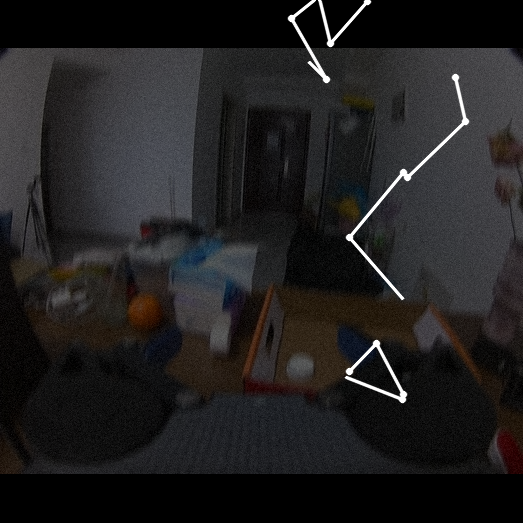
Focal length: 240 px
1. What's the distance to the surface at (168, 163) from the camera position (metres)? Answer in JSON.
{"estimate_m": 2.43}
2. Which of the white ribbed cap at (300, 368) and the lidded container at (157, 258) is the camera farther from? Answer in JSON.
{"estimate": "lidded container"}
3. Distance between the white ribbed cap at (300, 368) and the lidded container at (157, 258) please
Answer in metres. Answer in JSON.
{"estimate_m": 0.29}
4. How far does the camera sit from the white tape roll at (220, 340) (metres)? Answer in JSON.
{"estimate_m": 0.35}
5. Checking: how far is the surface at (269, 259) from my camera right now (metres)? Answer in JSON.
{"estimate_m": 2.77}
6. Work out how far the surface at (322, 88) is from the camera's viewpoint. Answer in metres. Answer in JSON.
{"estimate_m": 3.44}
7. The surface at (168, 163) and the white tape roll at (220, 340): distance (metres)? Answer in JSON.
{"estimate_m": 2.62}
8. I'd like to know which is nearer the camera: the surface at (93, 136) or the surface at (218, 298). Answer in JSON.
{"estimate": "surface at (218, 298)"}
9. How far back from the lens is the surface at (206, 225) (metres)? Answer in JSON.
{"estimate_m": 2.95}
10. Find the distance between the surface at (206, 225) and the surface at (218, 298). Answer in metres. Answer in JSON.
{"estimate_m": 2.71}
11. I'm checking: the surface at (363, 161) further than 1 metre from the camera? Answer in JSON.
{"estimate": true}
